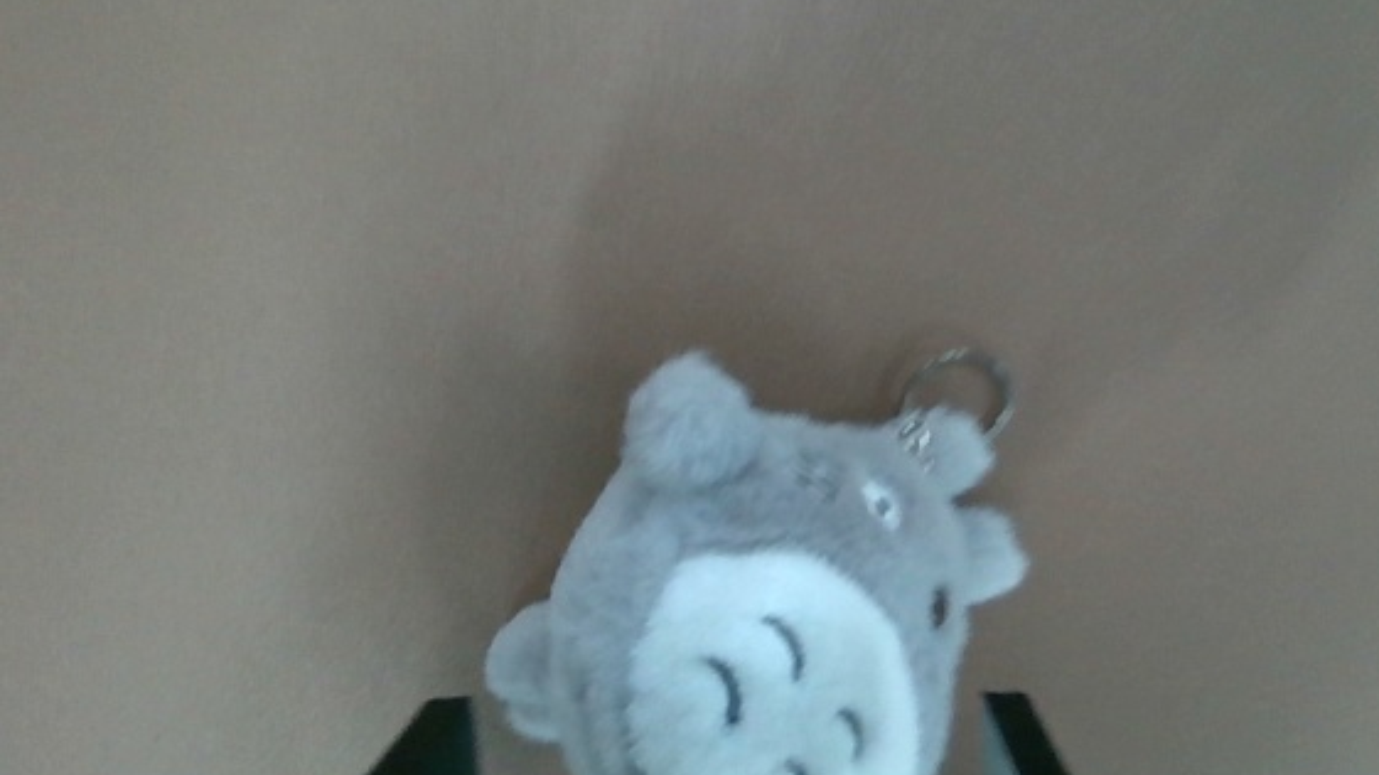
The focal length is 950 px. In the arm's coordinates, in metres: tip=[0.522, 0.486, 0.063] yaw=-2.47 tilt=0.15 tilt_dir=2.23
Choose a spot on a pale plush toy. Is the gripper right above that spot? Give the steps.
Pale plush toy: at (741, 653)
Going straight down, the gripper lands at: (729, 719)
Offset right in the image ≈ 0.004 m
Offset up in the image ≈ 0.027 m
Image right, in the arm's axes = (cos(yaw), sin(yaw)) = (cos(-2.47), sin(-2.47)) = (-0.783, -0.622)
Image up, in the arm's axes = (-sin(yaw), cos(yaw)) = (0.622, -0.783)
Move = offset right × image right + offset up × image up = 0.004 × (-0.783, -0.622) + 0.027 × (0.622, -0.783) = (0.014, -0.024) m
Target = tip + move = (0.522, 0.486) + (0.014, -0.024) = (0.536, 0.462) m
Length of the move = √(0.014² + (-0.024)²) = 0.028 m
Lined up (within 0.02 m)? 0.028 ≥ 0.02, so no
